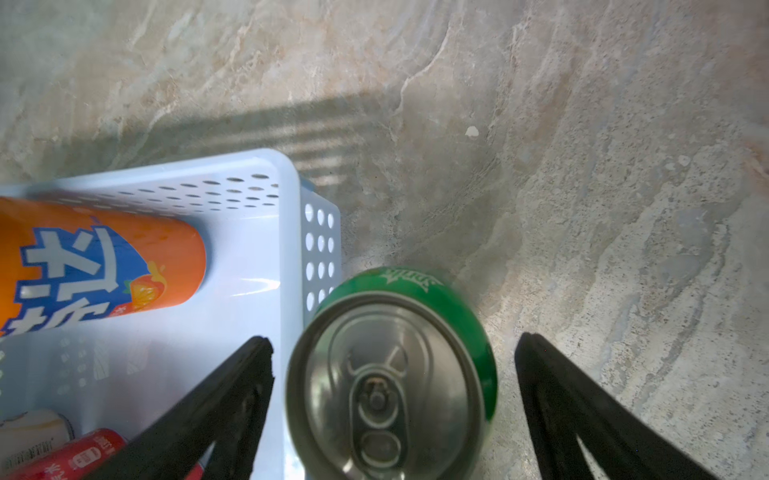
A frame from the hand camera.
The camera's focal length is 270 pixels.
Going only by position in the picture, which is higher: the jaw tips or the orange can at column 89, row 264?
The orange can at column 89, row 264 is higher in the picture.
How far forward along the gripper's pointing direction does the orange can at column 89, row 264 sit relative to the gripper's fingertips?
5.9 centimeters more.
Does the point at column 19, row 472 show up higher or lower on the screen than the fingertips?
The point at column 19, row 472 is lower in the image.
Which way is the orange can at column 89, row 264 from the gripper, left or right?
It's left for the orange can at column 89, row 264.
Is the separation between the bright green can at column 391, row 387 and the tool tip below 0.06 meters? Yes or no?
yes
